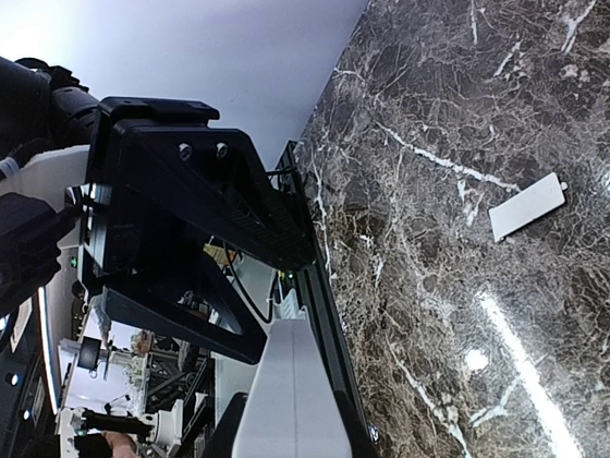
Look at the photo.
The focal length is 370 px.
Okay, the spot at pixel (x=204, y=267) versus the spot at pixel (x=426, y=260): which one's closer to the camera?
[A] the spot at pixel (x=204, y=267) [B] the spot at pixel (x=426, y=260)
A
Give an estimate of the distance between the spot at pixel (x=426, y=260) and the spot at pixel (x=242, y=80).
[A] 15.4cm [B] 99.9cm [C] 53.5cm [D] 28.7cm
C
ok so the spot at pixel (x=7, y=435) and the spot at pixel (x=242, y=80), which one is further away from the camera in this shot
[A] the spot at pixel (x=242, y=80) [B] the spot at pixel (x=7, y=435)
B
